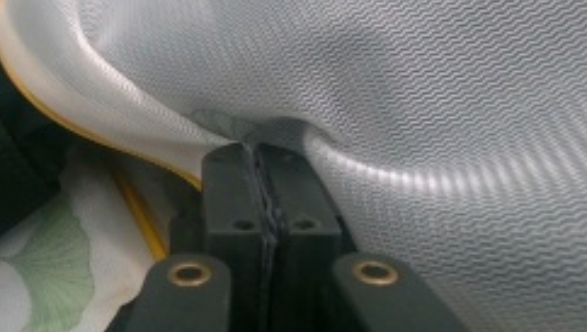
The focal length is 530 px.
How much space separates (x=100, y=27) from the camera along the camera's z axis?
4.21 inches

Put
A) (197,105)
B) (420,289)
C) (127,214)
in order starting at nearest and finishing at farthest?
(420,289), (197,105), (127,214)

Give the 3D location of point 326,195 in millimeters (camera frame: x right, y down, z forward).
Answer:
(5, 5, 95)

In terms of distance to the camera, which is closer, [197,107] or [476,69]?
[476,69]

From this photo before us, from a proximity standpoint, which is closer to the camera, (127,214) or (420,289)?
(420,289)

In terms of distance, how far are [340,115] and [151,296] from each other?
0.047 meters

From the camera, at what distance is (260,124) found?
0.356 ft

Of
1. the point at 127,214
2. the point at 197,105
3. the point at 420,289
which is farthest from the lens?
the point at 127,214

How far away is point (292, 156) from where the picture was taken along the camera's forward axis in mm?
108

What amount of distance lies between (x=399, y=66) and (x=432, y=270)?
3.3cm

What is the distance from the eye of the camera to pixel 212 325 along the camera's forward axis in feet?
0.200

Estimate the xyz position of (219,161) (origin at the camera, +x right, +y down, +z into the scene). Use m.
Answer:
(-0.015, -0.001, 0.103)

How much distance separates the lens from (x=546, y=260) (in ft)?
0.262

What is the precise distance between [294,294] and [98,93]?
0.200ft

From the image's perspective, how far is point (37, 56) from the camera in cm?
11.3

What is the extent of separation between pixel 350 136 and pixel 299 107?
10 mm

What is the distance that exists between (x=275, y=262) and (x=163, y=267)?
1.9 cm

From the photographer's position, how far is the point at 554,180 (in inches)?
3.21

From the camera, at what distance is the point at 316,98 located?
9.5 centimetres

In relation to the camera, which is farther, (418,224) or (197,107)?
(197,107)

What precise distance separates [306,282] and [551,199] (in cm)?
3.6

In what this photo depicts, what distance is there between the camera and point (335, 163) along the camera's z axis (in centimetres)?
9.6

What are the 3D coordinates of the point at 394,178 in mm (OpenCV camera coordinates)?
(16, 2, 90)
